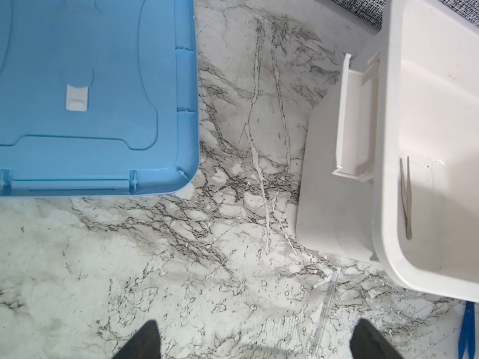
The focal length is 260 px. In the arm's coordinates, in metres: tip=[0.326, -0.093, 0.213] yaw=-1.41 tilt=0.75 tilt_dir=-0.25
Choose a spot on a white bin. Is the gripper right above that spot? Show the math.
White bin: pixel (439, 99)
Where the gripper would land: (185, 277)
Offset right in the picture ≈ 0.286 m
Offset up in the picture ≈ 0.197 m
Picture right, in the arm's axes = (cos(yaw), sin(yaw)) = (cos(-1.41), sin(-1.41)) = (0.160, -0.987)
Picture up, in the arm's axes = (-sin(yaw), cos(yaw)) = (0.987, 0.160)
Move = offset right × picture right + offset up × picture up = 0.286 × (0.160, -0.987) + 0.197 × (0.987, 0.160) = (0.240, -0.251) m
Target = tip + move = (0.326, -0.093) + (0.240, -0.251) = (0.566, -0.344) m
Distance to move = √(0.240² + (-0.251)²) = 0.347 m
Lined up (within 0.02 m)? 0.347 ≥ 0.02, so no
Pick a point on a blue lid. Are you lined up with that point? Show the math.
Blue lid: pixel (48, 92)
Where the gripper would land: (185, 277)
Offset right in the picture ≈ -0.144 m
Offset up in the picture ≈ 0.174 m
Picture right, in the arm's axes = (cos(yaw), sin(yaw)) = (cos(-1.41), sin(-1.41)) = (0.160, -0.987)
Picture up, in the arm's axes = (-sin(yaw), cos(yaw)) = (0.987, 0.160)
Move = offset right × picture right + offset up × picture up = -0.144 × (0.160, -0.987) + 0.174 × (0.987, 0.160) = (0.149, 0.170) m
Target = tip + move = (0.326, -0.093) + (0.149, 0.170) = (0.475, 0.077) m
Distance to move = √(0.149² + 0.170²) = 0.226 m
Lined up (within 0.02 m)? 0.226 ≥ 0.02, so no
